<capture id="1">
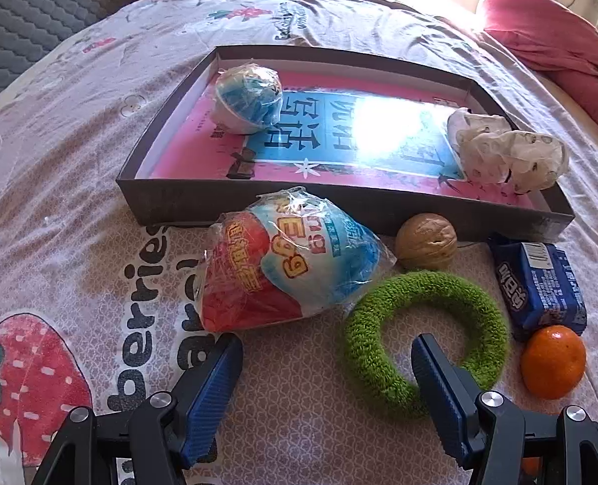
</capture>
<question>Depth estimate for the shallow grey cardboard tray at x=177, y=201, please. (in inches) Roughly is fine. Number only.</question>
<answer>6</answer>
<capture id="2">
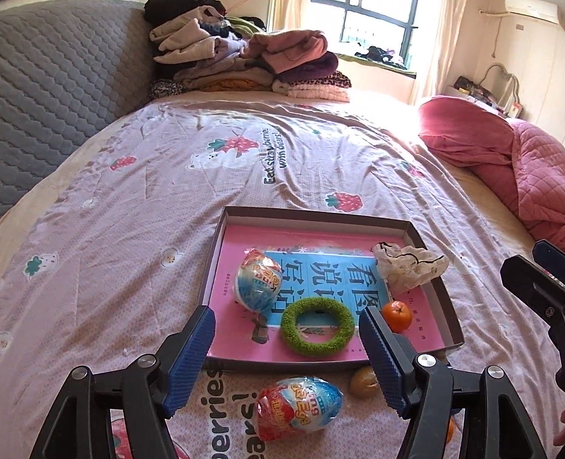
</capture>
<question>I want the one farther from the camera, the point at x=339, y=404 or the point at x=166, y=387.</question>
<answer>point at x=339, y=404</answer>
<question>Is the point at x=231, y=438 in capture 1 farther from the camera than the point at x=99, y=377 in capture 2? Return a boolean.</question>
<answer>true</answer>
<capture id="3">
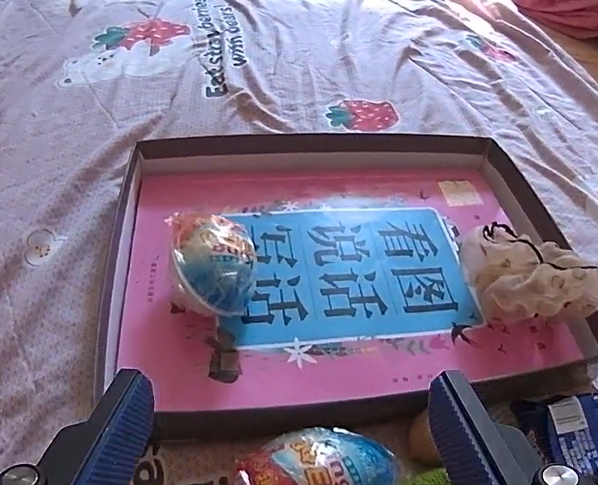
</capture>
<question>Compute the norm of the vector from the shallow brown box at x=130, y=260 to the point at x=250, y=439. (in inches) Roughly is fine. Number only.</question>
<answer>6</answer>
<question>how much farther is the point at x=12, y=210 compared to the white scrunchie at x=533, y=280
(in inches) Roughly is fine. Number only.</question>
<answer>3</answer>
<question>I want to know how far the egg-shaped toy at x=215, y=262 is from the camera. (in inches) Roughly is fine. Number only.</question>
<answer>10</answer>
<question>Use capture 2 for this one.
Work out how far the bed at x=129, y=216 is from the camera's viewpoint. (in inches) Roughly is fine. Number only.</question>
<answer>14</answer>
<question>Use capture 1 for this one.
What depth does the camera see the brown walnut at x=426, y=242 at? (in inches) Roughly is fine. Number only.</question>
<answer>6</answer>
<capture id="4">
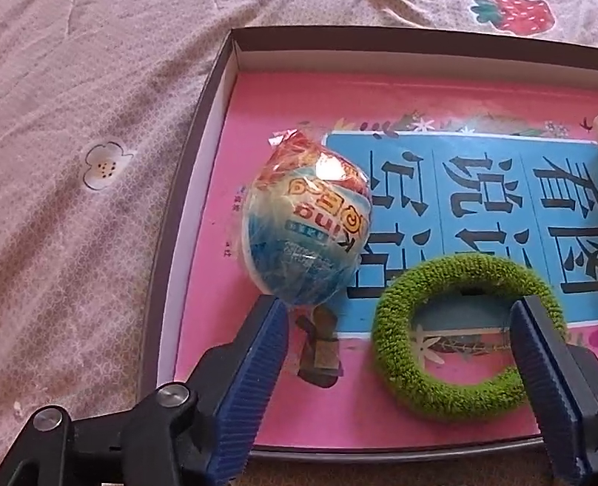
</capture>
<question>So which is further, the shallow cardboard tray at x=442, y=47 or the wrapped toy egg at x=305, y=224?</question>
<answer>shallow cardboard tray</answer>
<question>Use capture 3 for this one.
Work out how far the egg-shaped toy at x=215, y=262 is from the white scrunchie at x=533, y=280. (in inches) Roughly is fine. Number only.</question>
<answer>7</answer>
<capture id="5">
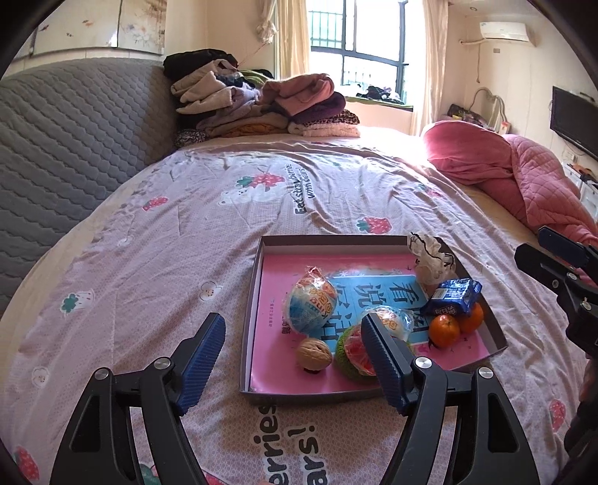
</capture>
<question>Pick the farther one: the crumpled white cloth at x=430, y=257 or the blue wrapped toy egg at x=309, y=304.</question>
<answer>crumpled white cloth</answer>
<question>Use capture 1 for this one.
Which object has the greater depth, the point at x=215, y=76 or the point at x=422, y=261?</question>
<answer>point at x=215, y=76</answer>
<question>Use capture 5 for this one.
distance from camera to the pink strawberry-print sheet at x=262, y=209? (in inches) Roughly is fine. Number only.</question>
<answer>17</answer>
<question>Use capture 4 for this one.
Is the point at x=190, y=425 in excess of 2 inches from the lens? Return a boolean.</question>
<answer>true</answer>
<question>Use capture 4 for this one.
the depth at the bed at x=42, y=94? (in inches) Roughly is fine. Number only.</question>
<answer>11</answer>
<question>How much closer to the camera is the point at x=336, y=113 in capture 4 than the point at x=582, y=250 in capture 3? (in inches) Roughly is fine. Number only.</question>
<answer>4</answer>
